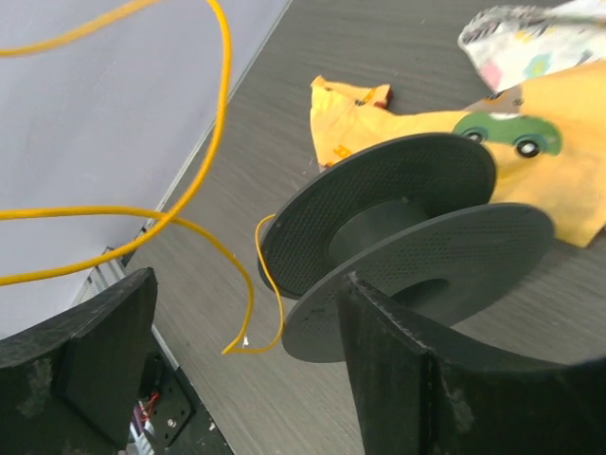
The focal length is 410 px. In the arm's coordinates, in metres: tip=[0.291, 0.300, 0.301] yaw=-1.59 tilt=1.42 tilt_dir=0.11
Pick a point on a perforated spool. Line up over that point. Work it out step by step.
Perforated spool: pixel (426, 168)
Where the gripper would land: (460, 380)
Error right in the image ≈ 0.043 m (as if seen from straight overhead; perspective puts the point's pixel left of the landing spot)
Error up in the image ≈ 0.116 m
Image right, in the arm's axes = (cos(yaw), sin(yaw)) = (cos(-1.59), sin(-1.59)) = (-0.019, -1.000)
Image up, in the arm's axes = (-sin(yaw), cos(yaw)) = (1.000, -0.019)
Move = error right × image right + error up × image up = 0.043 × (-0.019, -1.000) + 0.116 × (1.000, -0.019) = (0.115, -0.045) m
New position = tip + move = (0.291, 0.300) + (0.115, -0.045) = (0.406, 0.255) m
Distance to move = √(0.115² + (-0.045)²) = 0.123 m
Lined up before moving (within 0.02 m)? 0.123 ≥ 0.02, so no
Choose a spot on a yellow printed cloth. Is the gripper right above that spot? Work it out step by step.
Yellow printed cloth: pixel (574, 168)
Where the gripper would land: (460, 380)
Error right in the image ≈ 0.127 m
Error up in the image ≈ 0.141 m
Image right, in the arm's axes = (cos(yaw), sin(yaw)) = (cos(-1.59), sin(-1.59)) = (-0.019, -1.000)
Image up, in the arm's axes = (-sin(yaw), cos(yaw)) = (1.000, -0.019)
Move = error right × image right + error up × image up = 0.127 × (-0.019, -1.000) + 0.141 × (1.000, -0.019) = (0.139, -0.130) m
New position = tip + move = (0.291, 0.300) + (0.139, -0.130) = (0.430, 0.170) m
Distance to move = √(0.139² + (-0.130)²) = 0.190 m
Lined up (within 0.02 m)? 0.190 ≥ 0.02, so no
